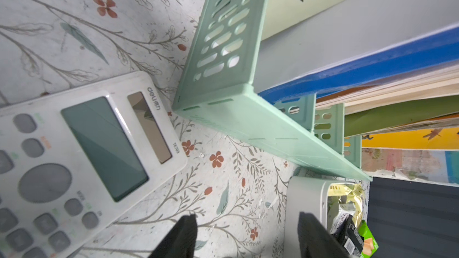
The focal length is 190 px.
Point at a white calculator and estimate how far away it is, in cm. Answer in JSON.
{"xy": [75, 154], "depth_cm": 10.4}
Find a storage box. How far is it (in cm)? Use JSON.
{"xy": [303, 199], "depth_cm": 26.1}
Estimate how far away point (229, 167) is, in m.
0.203
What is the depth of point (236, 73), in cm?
10.6
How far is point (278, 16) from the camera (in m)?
0.144
